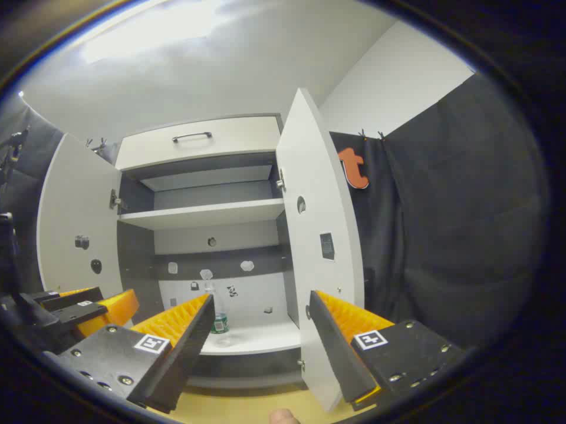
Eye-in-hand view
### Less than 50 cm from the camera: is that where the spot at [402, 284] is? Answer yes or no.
No.

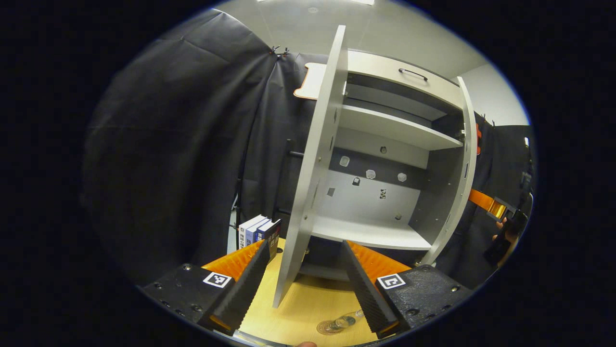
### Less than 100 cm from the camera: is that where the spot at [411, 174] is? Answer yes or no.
Yes.

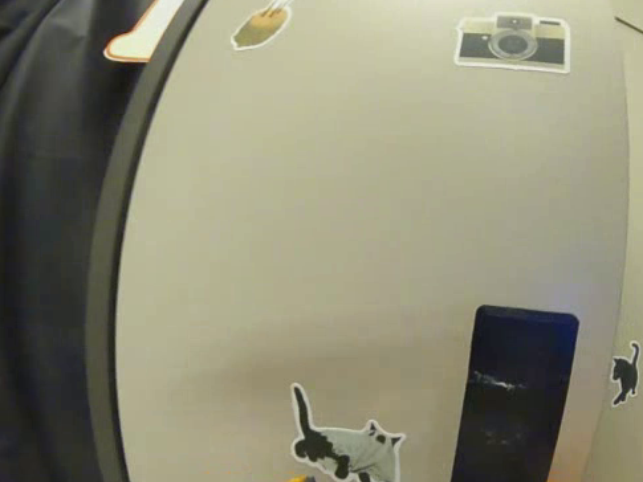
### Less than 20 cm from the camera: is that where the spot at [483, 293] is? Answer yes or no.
Yes.

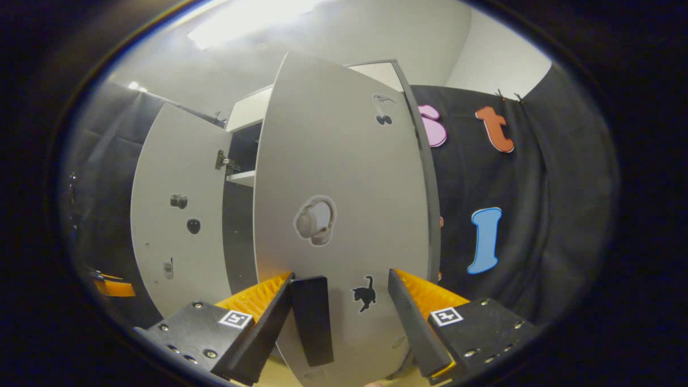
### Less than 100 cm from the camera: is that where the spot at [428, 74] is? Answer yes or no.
No.

